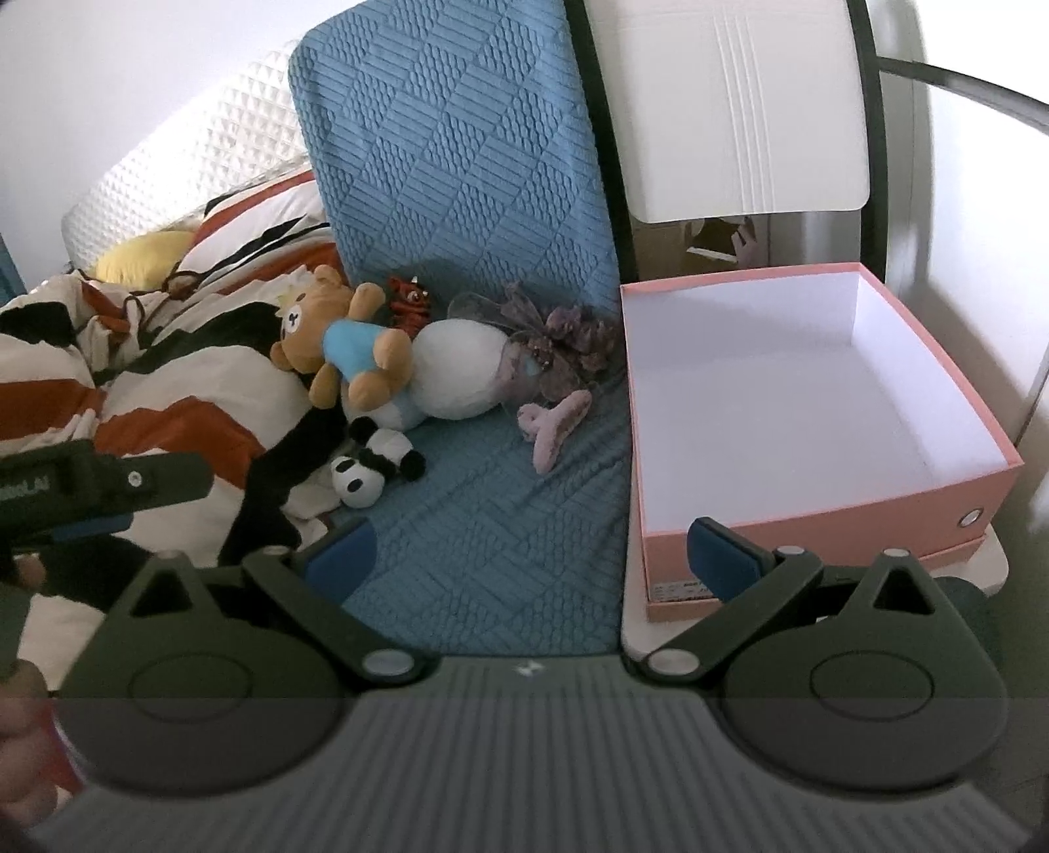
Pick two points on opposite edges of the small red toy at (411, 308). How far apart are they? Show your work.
Actual size ≈ 4.4 cm
Opposite edges: (390, 308), (430, 308)
Apparent size = 430 - 390 = 40 px
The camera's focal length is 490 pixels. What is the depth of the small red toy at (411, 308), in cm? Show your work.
Depth = focal length * actual size / apparent size = 490 * 4.4 / 40 = 53.9 cm
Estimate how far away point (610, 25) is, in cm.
37.3
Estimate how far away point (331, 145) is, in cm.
43.3
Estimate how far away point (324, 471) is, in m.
0.46
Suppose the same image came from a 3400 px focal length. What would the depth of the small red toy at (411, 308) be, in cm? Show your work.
Depth = focal length * actual size / apparent size = 3400 * 4.4 / 40 = 374.0 cm
